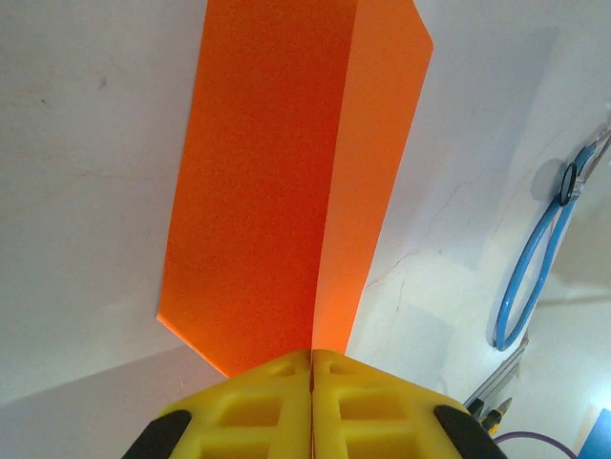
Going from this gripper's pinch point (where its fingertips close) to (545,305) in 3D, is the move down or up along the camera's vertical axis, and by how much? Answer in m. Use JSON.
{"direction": "down", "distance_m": 0.093}

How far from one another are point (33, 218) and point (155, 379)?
0.196ft

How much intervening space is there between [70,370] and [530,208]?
1.229 feet

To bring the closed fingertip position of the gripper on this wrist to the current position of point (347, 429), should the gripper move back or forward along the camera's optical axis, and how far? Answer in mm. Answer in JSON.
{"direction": "back", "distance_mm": 35}

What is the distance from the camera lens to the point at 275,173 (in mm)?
99

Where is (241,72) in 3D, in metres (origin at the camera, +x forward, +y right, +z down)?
(0.090, -0.016, -0.038)

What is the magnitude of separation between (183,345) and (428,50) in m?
0.140

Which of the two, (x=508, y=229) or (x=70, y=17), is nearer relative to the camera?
(x=70, y=17)

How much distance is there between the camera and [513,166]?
0.272m

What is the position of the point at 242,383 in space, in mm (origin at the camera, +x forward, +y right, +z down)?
(73, -12, 30)

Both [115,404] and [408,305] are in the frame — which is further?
[408,305]

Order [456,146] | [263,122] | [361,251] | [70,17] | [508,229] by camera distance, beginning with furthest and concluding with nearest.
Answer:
[508,229], [456,146], [361,251], [263,122], [70,17]

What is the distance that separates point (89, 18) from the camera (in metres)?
0.070

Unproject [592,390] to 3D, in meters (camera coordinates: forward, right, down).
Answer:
(0.588, 0.453, 0.255)

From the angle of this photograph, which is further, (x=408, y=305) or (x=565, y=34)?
(x=565, y=34)

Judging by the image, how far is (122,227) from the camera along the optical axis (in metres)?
0.089

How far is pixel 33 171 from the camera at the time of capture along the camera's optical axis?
7.3 cm

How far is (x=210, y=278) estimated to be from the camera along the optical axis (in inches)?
4.04

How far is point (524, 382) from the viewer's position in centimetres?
65.8

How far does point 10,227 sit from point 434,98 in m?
0.158

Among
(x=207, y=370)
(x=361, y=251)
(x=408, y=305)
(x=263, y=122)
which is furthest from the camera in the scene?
(x=408, y=305)

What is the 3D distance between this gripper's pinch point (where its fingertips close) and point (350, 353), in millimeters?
105

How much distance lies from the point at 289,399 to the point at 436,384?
310mm

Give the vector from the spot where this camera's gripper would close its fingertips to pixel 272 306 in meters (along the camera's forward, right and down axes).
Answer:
(0.015, -0.011, -0.013)

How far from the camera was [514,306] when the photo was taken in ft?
1.477

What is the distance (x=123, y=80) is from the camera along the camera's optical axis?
7.8 centimetres

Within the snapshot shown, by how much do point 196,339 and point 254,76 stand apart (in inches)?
2.90
